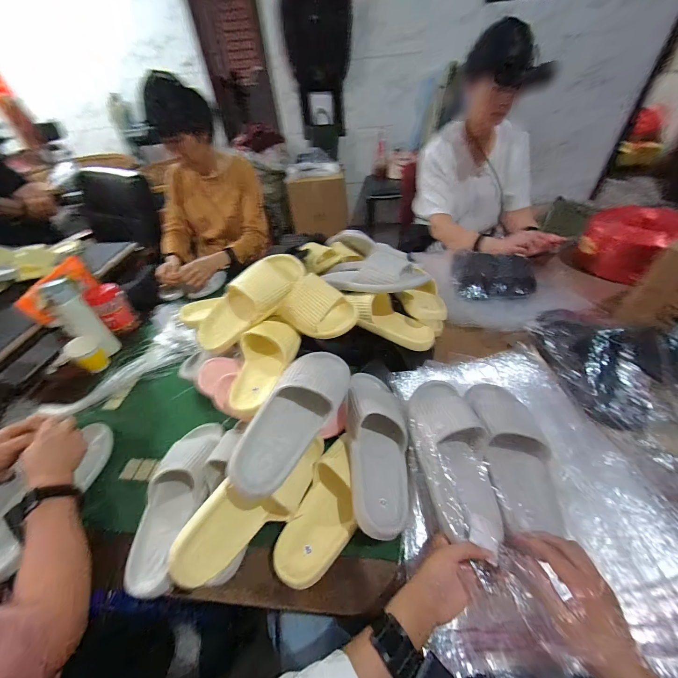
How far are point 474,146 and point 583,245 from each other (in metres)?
0.459

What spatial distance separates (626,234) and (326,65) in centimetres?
190.0

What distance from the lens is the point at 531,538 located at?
1.143 feet

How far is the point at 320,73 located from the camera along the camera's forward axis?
1795mm

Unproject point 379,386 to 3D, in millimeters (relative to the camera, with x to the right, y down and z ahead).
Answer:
(79, 93, 567)

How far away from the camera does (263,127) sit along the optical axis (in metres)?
2.102

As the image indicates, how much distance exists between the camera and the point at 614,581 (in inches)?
14.27

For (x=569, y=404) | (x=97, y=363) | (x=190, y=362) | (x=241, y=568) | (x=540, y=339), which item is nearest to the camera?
(x=241, y=568)

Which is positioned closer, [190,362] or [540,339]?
[540,339]

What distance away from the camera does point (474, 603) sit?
369 mm

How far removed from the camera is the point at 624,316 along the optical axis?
644mm

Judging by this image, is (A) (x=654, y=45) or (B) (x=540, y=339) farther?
(A) (x=654, y=45)

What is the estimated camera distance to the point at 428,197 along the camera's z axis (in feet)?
3.472

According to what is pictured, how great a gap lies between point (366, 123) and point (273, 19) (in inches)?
28.36

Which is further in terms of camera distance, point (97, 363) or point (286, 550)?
point (97, 363)

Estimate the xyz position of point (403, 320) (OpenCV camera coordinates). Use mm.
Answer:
(139, -41, 633)

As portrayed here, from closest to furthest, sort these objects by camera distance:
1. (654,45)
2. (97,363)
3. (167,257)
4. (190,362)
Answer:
(190,362), (97,363), (167,257), (654,45)

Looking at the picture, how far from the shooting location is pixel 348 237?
2.887 ft

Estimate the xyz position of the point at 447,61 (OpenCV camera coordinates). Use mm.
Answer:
(594, -1524, 1604)

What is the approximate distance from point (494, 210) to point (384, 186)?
125.6 centimetres

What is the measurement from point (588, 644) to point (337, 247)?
874 millimetres

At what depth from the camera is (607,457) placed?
17.64 inches

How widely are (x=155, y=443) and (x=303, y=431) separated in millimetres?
364
